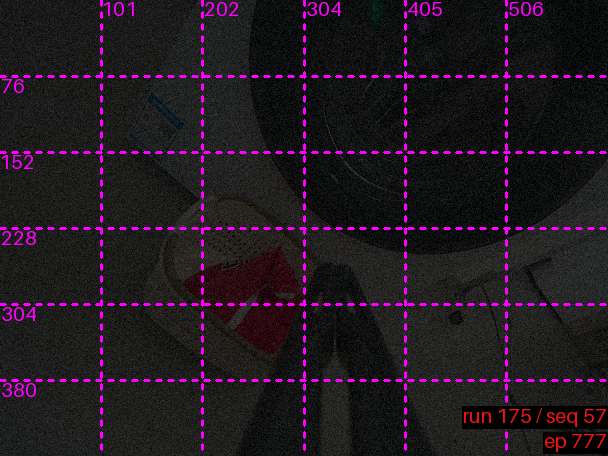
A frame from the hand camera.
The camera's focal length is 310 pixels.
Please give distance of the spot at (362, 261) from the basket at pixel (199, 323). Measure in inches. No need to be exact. Approx. 12 inches.
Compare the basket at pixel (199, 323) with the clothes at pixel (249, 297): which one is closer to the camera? The basket.
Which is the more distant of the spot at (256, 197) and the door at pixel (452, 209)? The spot at (256, 197).
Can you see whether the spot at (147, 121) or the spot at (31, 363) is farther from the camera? The spot at (147, 121).
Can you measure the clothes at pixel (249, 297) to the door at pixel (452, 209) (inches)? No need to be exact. Approx. 13 inches.
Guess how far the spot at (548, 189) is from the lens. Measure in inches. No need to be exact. Approx. 15 inches.
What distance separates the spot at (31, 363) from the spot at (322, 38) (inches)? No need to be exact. Approx. 21 inches.
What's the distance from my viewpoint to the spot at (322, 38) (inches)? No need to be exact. Approx. 16 inches.
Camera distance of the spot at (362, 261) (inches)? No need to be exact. Approx. 23 inches.
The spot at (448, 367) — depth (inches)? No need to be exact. Approx. 40 inches.
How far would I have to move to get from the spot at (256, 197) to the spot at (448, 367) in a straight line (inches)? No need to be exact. Approx. 36 inches.
